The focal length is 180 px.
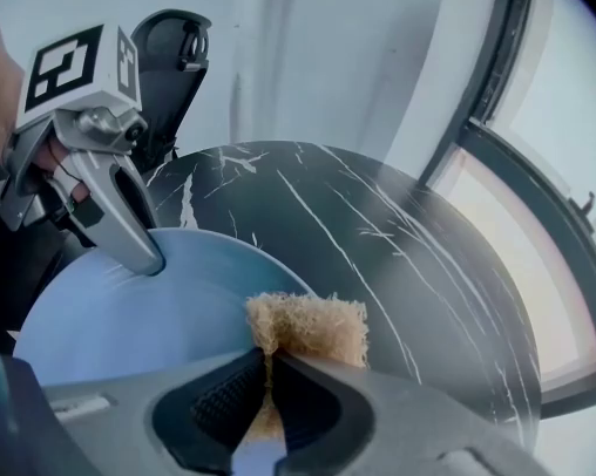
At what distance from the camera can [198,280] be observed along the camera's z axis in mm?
122

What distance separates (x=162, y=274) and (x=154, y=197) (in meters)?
0.143

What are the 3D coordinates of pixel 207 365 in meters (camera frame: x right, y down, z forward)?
(-0.043, 0.062, 0.065)

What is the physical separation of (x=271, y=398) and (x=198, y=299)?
88 millimetres

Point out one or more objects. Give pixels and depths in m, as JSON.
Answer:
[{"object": "sponge", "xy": [311, 325], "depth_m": 0.103}, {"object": "plate", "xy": [164, 311], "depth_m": 0.103}]

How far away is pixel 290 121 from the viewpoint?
776 mm

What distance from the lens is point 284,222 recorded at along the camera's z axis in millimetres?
202

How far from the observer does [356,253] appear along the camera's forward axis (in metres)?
0.191

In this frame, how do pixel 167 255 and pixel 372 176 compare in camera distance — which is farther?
pixel 372 176

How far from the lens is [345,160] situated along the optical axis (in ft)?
1.266

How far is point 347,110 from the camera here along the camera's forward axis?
1.653 feet

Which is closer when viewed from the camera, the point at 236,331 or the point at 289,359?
the point at 289,359

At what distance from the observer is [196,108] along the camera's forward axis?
0.674 meters

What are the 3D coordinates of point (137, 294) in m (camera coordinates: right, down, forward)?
(-0.128, 0.043, 0.103)

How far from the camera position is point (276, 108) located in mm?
835

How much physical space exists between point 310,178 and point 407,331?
0.809ft

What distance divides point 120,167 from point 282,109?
0.916m

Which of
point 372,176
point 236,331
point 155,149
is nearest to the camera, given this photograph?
point 236,331
